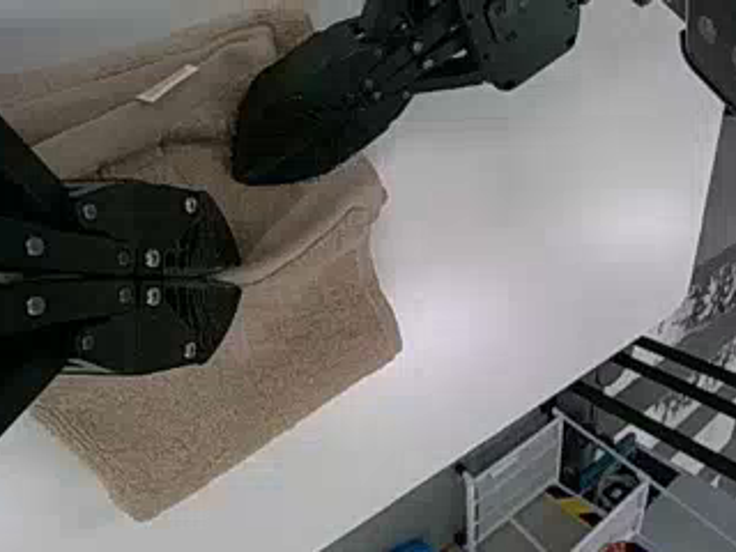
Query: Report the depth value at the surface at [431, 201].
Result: Roughly 36.0 cm from the viewpoint.
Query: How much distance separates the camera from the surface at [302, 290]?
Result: Roughly 29.9 cm.
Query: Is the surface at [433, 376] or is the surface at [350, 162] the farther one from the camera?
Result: The surface at [433, 376] is farther.
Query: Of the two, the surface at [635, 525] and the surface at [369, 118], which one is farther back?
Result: It would be the surface at [635, 525].
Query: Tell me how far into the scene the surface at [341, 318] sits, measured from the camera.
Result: It's about 31.5 cm away.
